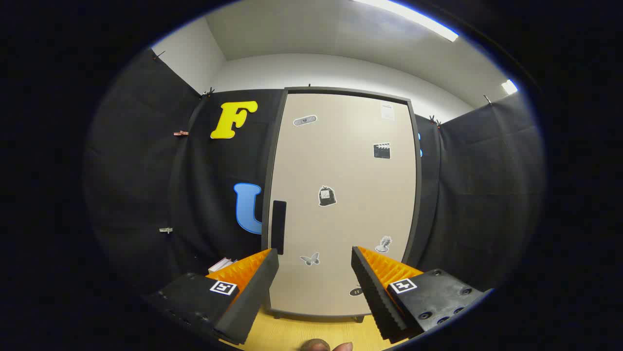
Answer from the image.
Operator: Depth to the black vertical handle at (x=278, y=226), please.
a. 33.6 centimetres
b. 19.6 centimetres
Robot: a. 33.6 centimetres
Operator: Depth estimate for the point at (x=377, y=283), please.
a. 5.4 centimetres
b. 7.9 centimetres
Robot: b. 7.9 centimetres
Operator: Can you measure the black vertical handle at (x=278, y=226) to the point at (x=262, y=156)?
a. 22.6 centimetres
b. 54.3 centimetres
c. 35.0 centimetres
Robot: b. 54.3 centimetres
Operator: which of the point at (x=262, y=156) and the point at (x=335, y=114) does the camera see from farther away
a. the point at (x=335, y=114)
b. the point at (x=262, y=156)
Robot: b. the point at (x=262, y=156)
Operator: Please estimate how far the tall beige shoe cabinet at (x=340, y=195) lies from the point at (x=285, y=221).
a. 4.6 centimetres
b. 7.9 centimetres
c. 13.8 centimetres
d. 2.6 centimetres
Robot: c. 13.8 centimetres
Operator: Find the distance between the point at (x=335, y=114) and the point at (x=278, y=234).
a. 23.1 centimetres
b. 15.3 centimetres
c. 52.9 centimetres
d. 35.0 centimetres
Robot: d. 35.0 centimetres
Operator: Based on this photo, what's the distance between the point at (x=193, y=252) and the point at (x=213, y=127)?
a. 85.6 centimetres
b. 125.5 centimetres
c. 269.9 centimetres
d. 184.1 centimetres
Robot: a. 85.6 centimetres
Operator: Which has more distance from the camera: the point at (x=285, y=221) or the point at (x=193, y=252)?
a. the point at (x=285, y=221)
b. the point at (x=193, y=252)
Robot: b. the point at (x=193, y=252)
